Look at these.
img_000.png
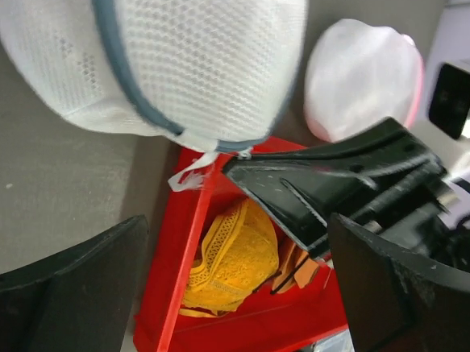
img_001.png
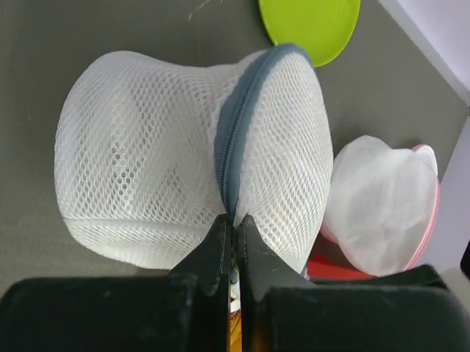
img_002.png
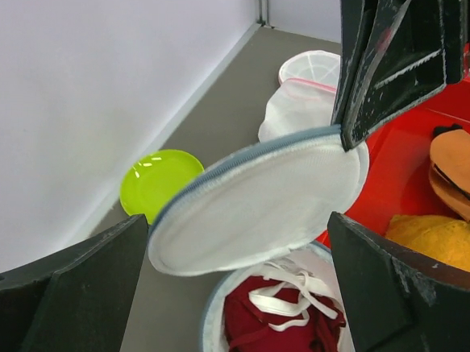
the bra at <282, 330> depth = 13.1 inches
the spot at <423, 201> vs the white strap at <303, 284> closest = the white strap at <303, 284>
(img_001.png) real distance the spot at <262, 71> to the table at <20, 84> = 7.5 inches
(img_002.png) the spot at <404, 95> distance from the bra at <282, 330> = 10.3 inches
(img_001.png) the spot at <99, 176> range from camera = 6.3 inches
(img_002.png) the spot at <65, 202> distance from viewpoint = 19.5 inches
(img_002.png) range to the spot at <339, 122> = 7.1 inches
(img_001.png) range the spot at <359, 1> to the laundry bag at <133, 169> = 13.9 inches
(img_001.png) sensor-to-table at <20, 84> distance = 9.0 inches
